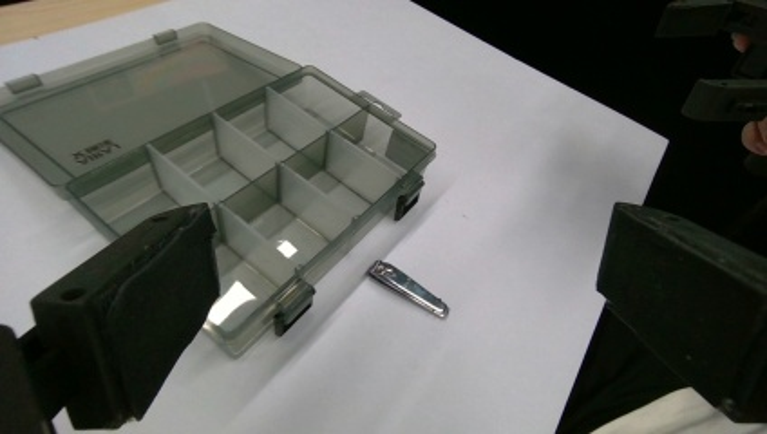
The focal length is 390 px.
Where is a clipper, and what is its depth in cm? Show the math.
Position in the image: (409, 290)
Endpoints: (370, 265), (448, 311)
Size in pixels = sqrt((448 - 370)**2 + (311 - 265)**2) = 91 px
True size ~ 5.9 cm
Distance = focal length * true size / size in pixels = 390 * 5.9 / 91 = 25.3 cm
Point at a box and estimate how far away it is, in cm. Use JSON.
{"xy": [254, 181], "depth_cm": 23.8}
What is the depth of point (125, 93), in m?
0.309
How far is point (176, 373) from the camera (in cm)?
20.2
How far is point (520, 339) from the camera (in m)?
0.258
